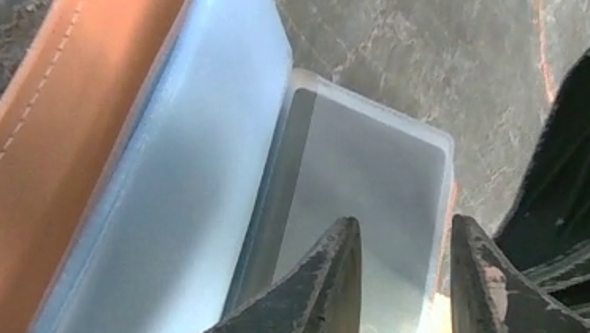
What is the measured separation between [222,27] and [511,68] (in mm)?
183

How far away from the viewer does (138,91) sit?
144 mm

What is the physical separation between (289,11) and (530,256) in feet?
0.347

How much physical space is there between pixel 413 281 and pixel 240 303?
5.2cm

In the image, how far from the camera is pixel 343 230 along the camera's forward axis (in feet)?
0.433

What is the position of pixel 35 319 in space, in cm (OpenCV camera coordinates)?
(-4.1, 2.4, 11.9)

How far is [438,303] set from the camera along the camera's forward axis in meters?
0.238

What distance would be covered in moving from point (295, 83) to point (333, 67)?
0.027 metres

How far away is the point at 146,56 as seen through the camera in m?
0.146

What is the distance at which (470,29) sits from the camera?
278 millimetres

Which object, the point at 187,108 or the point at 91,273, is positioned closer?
the point at 91,273

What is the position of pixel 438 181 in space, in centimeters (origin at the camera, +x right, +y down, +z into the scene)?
(4.5, 0.5, 21.0)

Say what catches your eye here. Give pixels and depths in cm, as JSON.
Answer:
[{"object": "holder", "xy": [48, 160], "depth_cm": 12.6}]

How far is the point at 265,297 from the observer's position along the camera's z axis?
0.331 ft

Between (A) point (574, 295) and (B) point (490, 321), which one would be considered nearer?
(B) point (490, 321)

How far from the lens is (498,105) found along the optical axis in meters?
0.283

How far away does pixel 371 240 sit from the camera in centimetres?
19.5

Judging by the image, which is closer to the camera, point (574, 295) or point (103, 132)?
point (103, 132)
